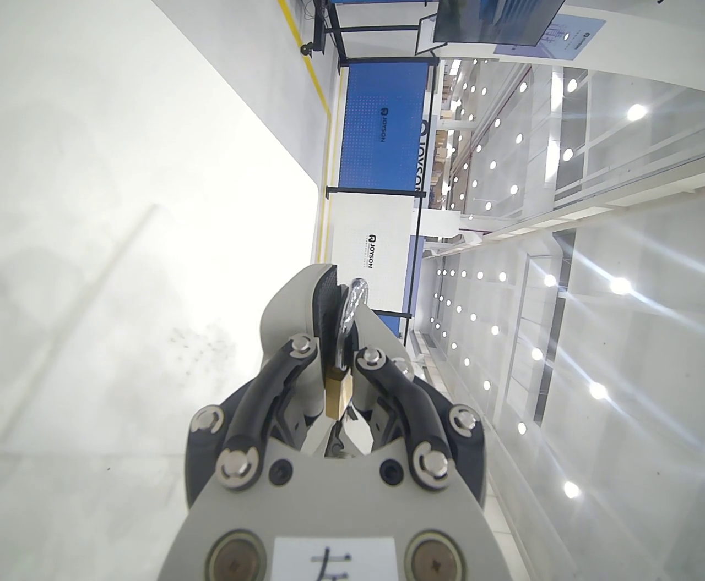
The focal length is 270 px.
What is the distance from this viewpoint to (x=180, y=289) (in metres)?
0.266

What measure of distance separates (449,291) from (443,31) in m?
6.749

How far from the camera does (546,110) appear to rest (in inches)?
170.86

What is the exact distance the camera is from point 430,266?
26.252 feet

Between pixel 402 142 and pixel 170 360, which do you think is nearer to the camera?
pixel 170 360

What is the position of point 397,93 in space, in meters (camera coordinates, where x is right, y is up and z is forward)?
(0.604, 2.182, 2.842)

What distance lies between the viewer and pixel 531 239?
544.5cm

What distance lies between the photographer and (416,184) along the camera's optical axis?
9.711ft

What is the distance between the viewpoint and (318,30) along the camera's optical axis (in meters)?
1.859

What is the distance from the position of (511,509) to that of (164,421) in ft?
25.481

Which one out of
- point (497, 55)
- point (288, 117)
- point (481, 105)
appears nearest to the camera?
point (288, 117)

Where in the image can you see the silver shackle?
[353, 309]

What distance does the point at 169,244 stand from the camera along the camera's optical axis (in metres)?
0.245

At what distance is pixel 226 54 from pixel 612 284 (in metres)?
5.680

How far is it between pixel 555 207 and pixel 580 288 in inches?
61.23

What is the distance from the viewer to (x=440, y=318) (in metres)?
7.966

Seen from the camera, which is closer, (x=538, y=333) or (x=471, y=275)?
(x=538, y=333)

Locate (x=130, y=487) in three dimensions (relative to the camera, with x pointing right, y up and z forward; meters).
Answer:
(-0.202, -0.188, 0.232)
